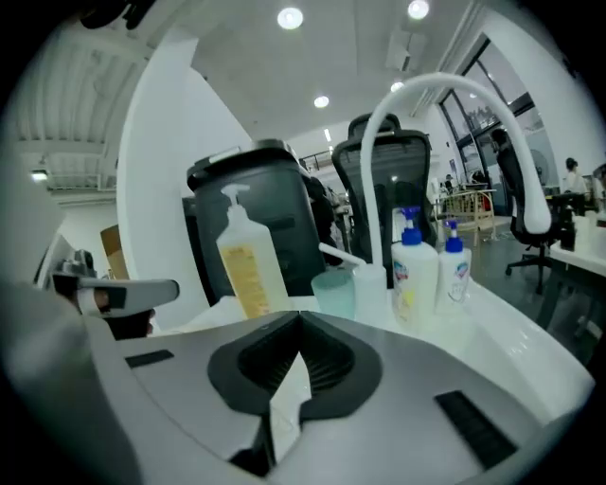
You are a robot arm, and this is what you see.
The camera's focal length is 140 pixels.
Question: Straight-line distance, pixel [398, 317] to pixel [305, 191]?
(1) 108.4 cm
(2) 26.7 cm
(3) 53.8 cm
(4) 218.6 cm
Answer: 3

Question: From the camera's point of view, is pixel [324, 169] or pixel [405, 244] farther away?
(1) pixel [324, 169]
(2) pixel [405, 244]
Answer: 1

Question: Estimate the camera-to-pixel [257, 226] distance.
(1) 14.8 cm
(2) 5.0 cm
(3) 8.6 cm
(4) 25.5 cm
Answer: 4

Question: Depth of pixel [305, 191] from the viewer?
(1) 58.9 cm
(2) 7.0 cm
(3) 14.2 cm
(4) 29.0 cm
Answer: 1

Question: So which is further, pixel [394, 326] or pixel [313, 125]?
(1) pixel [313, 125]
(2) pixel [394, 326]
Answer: 1

